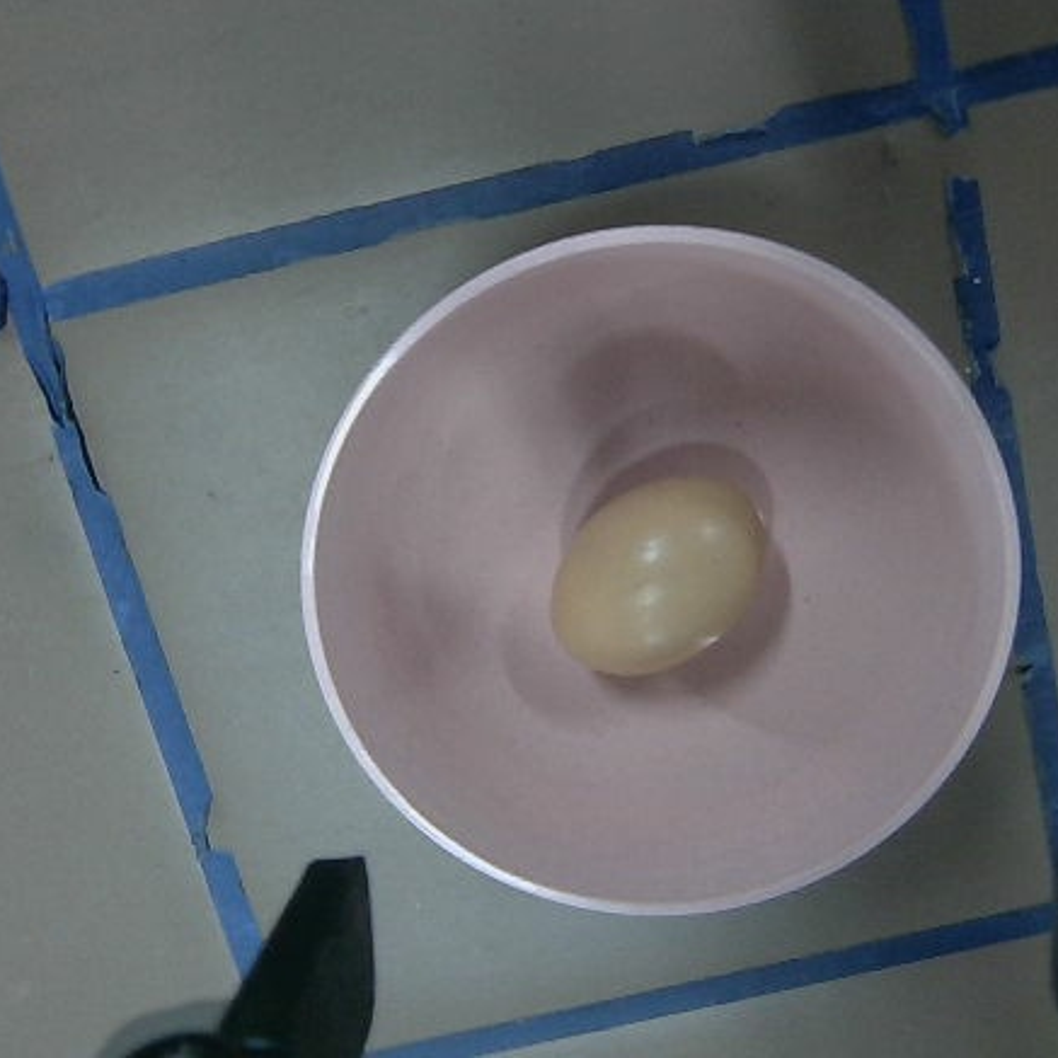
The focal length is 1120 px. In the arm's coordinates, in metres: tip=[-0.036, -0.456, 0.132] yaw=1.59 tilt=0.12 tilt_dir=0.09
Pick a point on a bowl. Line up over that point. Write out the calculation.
Bowl: at (606, 361)
Going straight down, the gripper lands at: (667, 640)
Offset right in the picture ≈ -0.014 m
Offset up in the picture ≈ 0.061 m
Picture right, in the arm's axes = (cos(yaw), sin(yaw)) = (cos(1.59), sin(1.59)) = (-0.019, 1.000)
Picture up, in the arm's axes = (-sin(yaw), cos(yaw)) = (-1.000, -0.019)
Move = offset right × picture right + offset up × picture up = -0.014 × (-0.019, 1.000) + 0.061 × (-1.000, -0.019) = (-0.061, -0.015) m
Target = tip + move = (-0.036, -0.456) + (-0.061, -0.015) = (-0.097, -0.471) m
Length of the move = √((-0.061)² + (-0.015)²) = 0.063 m
Lined up before the move (within 0.02 m)? 0.063 ≥ 0.02, so no
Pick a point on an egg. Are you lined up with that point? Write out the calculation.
Egg: at (662, 572)
Going straight down, the gripper lands at: (667, 640)
Offset right in the picture ≈ -0.002 m
Offset up in the picture ≈ 0.015 m
Picture right, in the arm's axes = (cos(yaw), sin(yaw)) = (cos(1.59), sin(1.59)) = (-0.019, 1.000)
Picture up, in the arm's axes = (-sin(yaw), cos(yaw)) = (-1.000, -0.019)
Move = offset right × picture right + offset up × picture up = -0.002 × (-0.019, 1.000) + 0.015 × (-1.000, -0.019) = (-0.015, -0.002) m
Target = tip + move = (-0.036, -0.456) + (-0.015, -0.002) = (-0.051, -0.458) m
Length of the move = √((-0.015)² + (-0.002)²) = 0.015 m
Lined up (within 0.02 m)? 0.015 < 0.02, so yes
